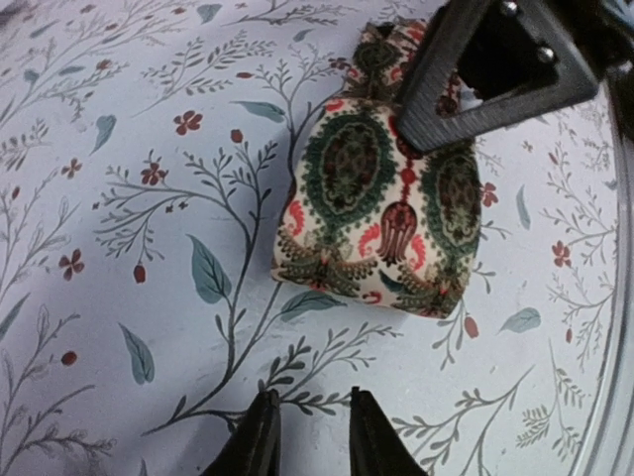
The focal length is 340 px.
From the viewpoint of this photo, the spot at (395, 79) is 7 in away.
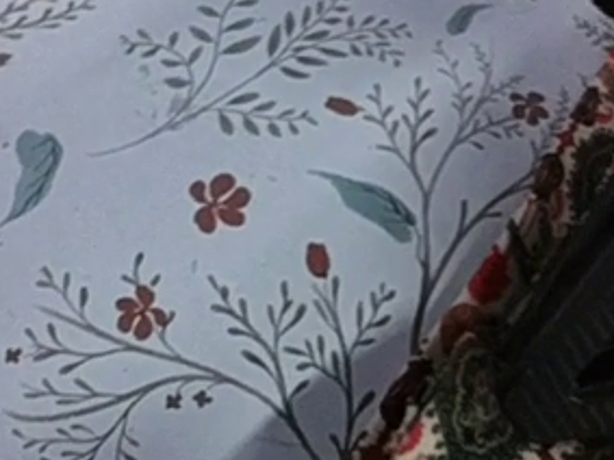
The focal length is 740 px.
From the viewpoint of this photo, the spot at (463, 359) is 6 in away.
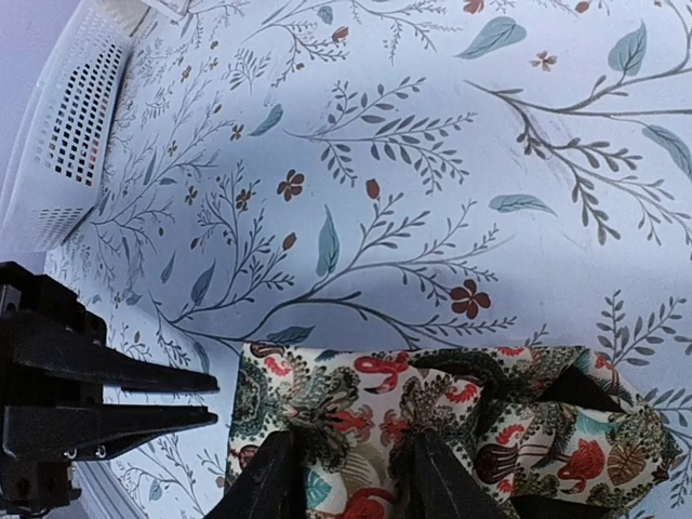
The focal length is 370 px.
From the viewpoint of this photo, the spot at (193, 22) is 12 in away.
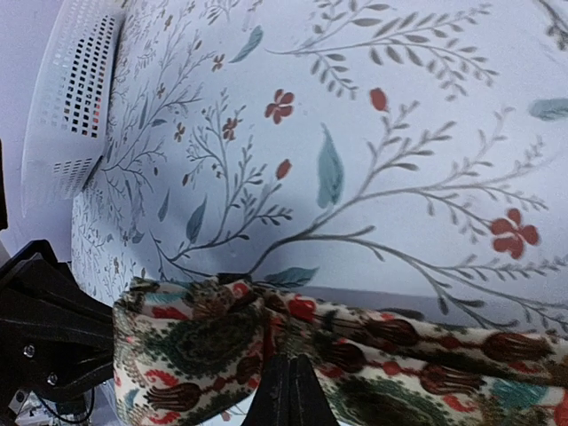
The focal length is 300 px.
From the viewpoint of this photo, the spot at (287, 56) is 5 in away.
